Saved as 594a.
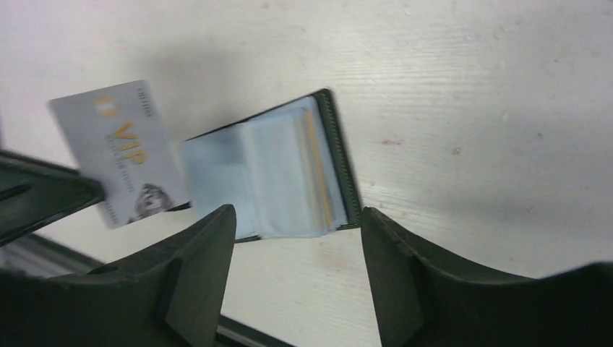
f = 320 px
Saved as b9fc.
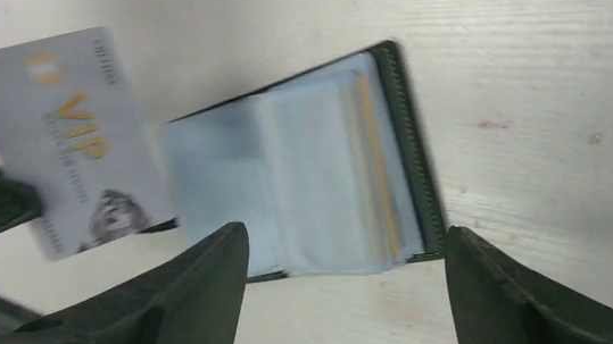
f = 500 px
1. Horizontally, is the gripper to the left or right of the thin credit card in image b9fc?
right
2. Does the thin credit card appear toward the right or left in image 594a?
left
